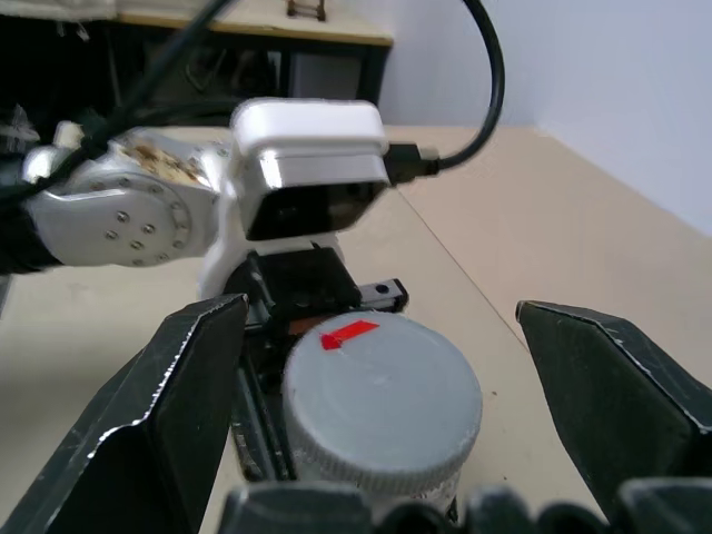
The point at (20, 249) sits twenty-one centimetres from the camera.
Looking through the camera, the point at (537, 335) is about ten centimetres away.
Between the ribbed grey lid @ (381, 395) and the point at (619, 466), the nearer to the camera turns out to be the point at (619, 466).
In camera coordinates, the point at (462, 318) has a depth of thirty-eight centimetres.
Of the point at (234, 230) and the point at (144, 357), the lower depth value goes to the point at (144, 357).
